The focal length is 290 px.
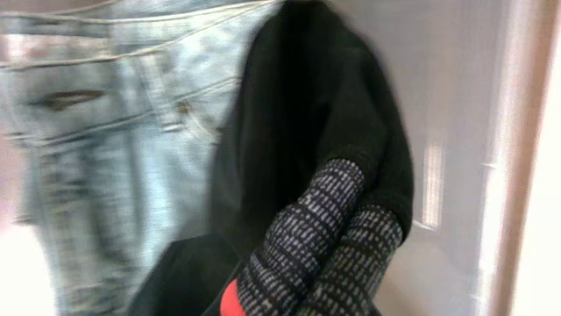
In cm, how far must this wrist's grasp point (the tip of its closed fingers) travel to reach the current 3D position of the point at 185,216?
12.9

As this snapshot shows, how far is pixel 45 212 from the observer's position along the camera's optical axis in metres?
0.163

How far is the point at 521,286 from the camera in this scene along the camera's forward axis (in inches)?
14.36

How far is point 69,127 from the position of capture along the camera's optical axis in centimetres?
15.9

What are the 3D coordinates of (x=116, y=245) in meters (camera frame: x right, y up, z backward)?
(-0.108, -0.059, -0.188)

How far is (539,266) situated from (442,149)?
0.207 m

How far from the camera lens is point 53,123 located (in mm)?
153

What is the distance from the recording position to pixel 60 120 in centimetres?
15.6

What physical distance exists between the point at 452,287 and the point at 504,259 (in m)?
0.080

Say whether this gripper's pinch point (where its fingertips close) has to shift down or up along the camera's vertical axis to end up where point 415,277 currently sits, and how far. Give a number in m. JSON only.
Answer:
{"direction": "down", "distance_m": 0.107}

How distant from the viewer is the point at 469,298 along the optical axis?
36.0 centimetres

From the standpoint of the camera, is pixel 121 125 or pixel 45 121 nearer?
pixel 45 121

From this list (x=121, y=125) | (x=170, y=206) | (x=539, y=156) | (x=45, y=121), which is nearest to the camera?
(x=45, y=121)

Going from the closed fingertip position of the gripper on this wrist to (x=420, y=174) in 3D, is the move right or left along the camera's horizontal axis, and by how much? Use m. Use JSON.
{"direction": "right", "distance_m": 0.149}

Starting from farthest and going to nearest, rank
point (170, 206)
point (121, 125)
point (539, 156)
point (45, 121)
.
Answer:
point (539, 156), point (170, 206), point (121, 125), point (45, 121)

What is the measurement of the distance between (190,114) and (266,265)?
0.144m

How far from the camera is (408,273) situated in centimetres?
32.7

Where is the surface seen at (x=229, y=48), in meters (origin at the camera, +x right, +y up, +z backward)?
(-0.033, 0.073, -0.191)

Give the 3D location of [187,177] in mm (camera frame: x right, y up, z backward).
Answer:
(-64, -15, -200)

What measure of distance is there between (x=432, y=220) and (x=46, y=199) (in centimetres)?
34.5

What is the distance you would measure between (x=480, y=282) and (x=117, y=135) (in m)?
0.436

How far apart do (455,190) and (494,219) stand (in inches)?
3.06

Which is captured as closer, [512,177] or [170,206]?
[170,206]

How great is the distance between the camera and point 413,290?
0.336 meters

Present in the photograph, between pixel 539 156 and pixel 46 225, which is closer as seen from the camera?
pixel 46 225

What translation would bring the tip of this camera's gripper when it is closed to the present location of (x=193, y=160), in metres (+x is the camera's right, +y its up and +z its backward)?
(-0.059, 0.033, -0.105)

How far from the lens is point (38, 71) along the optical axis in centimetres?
14.7
